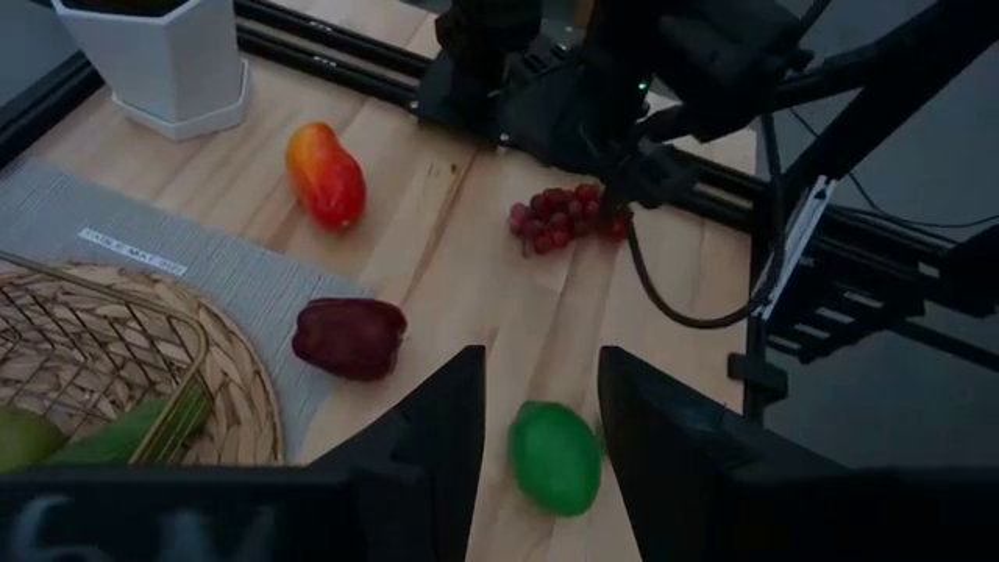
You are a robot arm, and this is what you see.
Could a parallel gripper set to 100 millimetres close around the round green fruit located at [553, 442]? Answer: yep
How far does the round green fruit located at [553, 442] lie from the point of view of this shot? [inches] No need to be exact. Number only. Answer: 15
